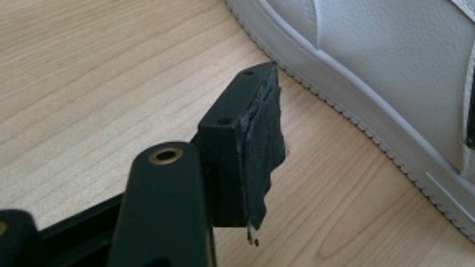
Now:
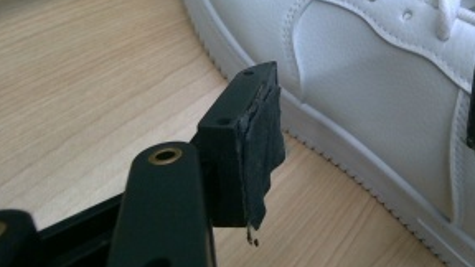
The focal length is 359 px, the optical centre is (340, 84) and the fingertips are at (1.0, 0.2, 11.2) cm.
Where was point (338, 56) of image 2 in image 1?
[357, 0]
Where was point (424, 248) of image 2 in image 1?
[431, 205]
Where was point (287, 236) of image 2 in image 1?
[296, 181]
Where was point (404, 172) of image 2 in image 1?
[416, 120]
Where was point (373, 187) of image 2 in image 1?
[383, 140]
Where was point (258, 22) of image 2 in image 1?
out of view
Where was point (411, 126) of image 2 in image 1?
[426, 70]
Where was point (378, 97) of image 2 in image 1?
[394, 42]
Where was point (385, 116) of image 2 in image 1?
[400, 61]
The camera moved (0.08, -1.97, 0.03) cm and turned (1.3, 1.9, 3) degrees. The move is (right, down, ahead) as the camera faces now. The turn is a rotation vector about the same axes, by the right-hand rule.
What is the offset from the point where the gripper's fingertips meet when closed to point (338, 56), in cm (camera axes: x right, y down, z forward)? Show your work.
In image 1: (357, 0)
Lens distortion: small
Without the rotation = (357, 0) rotated by (-1.3, -1.9, -3) degrees = (341, 8)
Parallax in y = 8 - 56 = -48 px
Pixels from centre = 8 - 84 = -76 px
Depth = (focal length * move down - pixels from centre * move ahead) / parallax = (359 * (-1.97) - (-76) * 0.03) / (-48) = (-707.23 - (-2.28)) / (-48) = -704.95 / (-48) = 14.7 cm
Right of the camera = (x - centre x) * depth / focal length = (338 - 340) * 14.7 / 359 = -0.1 cm
Down from the camera = (y - centre y) * depth / focal length = (56 - 84) * 14.7 / 359 = -1.1 cm
Offset = (right, down, depth) - fingertips = (-0.1, -1.1, 14.7) - (1.0, 0.2, 11.2) = (-1.1, -1.3, 3.5) cm
Between the fingers? no
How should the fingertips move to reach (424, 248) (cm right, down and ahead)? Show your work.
In image 1: (431, 205)
Lens distortion: small
Without the rotation = (431, 205) rotated by (-1.3, -1.9, -3) degrees = (425, 208)
Parallax in y = 208 - 248 = -40 px
Pixels from centre = 208 - 84 = 124 px
Depth = (focal length * move down - pixels from centre * move ahead) / parallax = (359 * (-1.97) - 124 * 0.03) / (-40) = (-707.23 - 3.72) / (-40) = -710.95 / (-40) = 17.8 cm
Right of the camera = (x - centre x) * depth / focal length = (424 - 340) * 17.8 / 359 = 4.2 cm
Down from the camera = (y - centre y) * depth / focal length = (248 - 84) * 17.8 / 359 = 8.1 cm
Offset = (right, down, depth) - fingertips = (4.2, 8.1, 17.8) - (1.0, 0.2, 11.2) = (3.2, 7.9, 6.6) cm
Between the fingers? no
